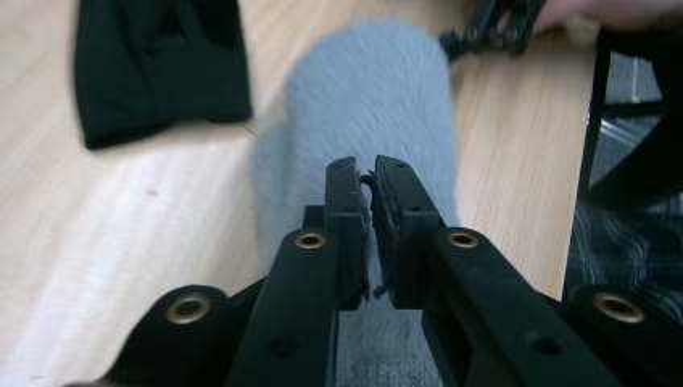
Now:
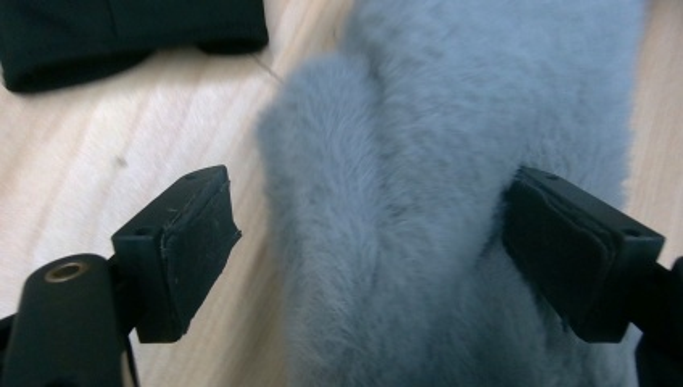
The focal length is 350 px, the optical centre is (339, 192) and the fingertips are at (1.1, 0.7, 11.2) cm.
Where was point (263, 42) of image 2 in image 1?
[247, 115]
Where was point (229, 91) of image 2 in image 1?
[226, 146]
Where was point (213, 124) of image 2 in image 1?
[215, 168]
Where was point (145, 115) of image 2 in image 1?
[171, 163]
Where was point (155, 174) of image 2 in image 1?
[175, 201]
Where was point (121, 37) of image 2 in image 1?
[158, 114]
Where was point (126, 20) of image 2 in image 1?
[161, 103]
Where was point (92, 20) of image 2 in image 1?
[141, 103]
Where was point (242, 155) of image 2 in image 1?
[233, 187]
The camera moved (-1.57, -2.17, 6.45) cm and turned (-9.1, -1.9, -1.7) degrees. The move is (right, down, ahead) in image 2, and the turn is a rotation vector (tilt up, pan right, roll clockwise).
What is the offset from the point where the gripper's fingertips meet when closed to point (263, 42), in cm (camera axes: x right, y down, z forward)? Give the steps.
Same point in image 1: (247, 115)
Lens distortion: small
Corrected for the turn = (247, 115) rotated by (9.1, 1.9, 1.7) degrees = (258, 52)
Disparity in y = 52 - 42 = 10 px
Pixels from centre = 52 - 192 = -140 px
Depth = (focal length * move down - pixels from centre * move ahead) / disparity = (350 * (-2.17) - (-140) * 6.45) / 10 = (-759.5 - (-903)) / 10 = 143.5 / 10 = 14.3 cm
Right of the camera = (x - centre x) * depth / focal length = (263 - 339) * 14.3 / 350 = -3.1 cm
Down from the camera = (y - centre y) * depth / focal length = (42 - 192) * 14.3 / 350 = -6.1 cm
Offset = (right, down, depth) - fingertips = (-3.1, -6.1, 14.3) - (1.1, 0.7, 11.2) = (-4.2, -6.8, 3.1) cm
Between the fingers? no
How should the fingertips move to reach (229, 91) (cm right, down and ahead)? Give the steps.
Same point in image 1: (226, 146)
Lens distortion: small
Corrected for the turn = (226, 146) rotated by (9.1, 1.9, 1.7) degrees = (237, 85)
Disparity in x = 237 - 229 = 8 px, too small to triangulate
Estimated depth ≈ 13.7 cm
Right of the camera = (x - centre x) * depth / focal length = (229 - 339) * 13.7 / 350 = -4.3 cm
Down from the camera = (y - centre y) * depth / focal length = (91 - 192) * 13.7 / 350 = -4.0 cm
Offset = (right, down, depth) - fingertips = (-4.3, -4.0, 13.7) - (1.1, 0.7, 11.2) = (-5.4, -4.7, 2.5) cm
Between the fingers? no
